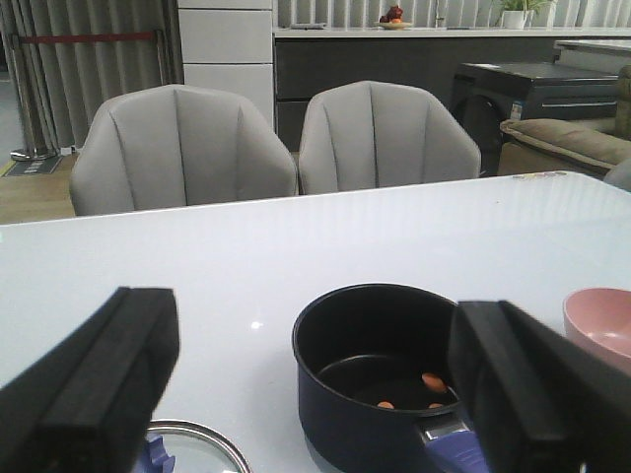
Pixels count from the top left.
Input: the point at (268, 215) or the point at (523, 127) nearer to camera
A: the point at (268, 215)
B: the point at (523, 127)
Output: A
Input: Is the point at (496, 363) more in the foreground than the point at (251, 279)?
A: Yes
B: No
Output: A
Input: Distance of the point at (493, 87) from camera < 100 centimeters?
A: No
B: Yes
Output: A
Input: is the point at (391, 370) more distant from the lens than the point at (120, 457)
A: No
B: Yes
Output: B
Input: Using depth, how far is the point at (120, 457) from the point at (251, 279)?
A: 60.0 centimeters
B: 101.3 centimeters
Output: A
